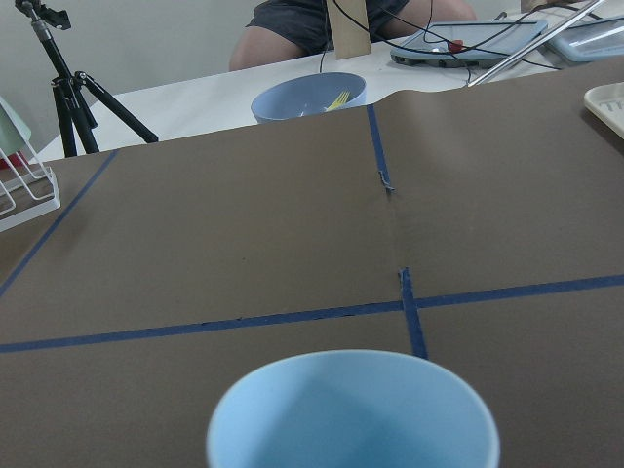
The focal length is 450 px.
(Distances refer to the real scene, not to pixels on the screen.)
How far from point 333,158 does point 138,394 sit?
34.3 centimetres

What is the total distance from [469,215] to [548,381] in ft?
0.585

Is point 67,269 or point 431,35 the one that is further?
point 431,35

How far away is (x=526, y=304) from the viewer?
0.326 meters

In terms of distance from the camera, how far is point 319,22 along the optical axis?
4.531 feet

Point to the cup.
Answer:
[350,413]

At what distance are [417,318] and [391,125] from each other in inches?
13.25

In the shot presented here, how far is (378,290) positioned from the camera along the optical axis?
0.362 meters

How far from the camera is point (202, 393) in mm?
311

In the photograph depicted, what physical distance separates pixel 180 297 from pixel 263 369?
0.731 ft

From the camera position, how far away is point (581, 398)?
10.38 inches

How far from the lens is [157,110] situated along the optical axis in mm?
1122

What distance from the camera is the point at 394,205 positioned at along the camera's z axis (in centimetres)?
45.2

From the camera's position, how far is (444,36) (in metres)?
1.095

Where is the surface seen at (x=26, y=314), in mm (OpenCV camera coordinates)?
(-261, 71, 413)

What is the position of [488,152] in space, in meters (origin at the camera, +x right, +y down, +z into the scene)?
(0.195, -0.093, 0.501)

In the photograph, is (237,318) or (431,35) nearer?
(237,318)

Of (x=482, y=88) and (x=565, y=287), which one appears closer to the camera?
(x=565, y=287)
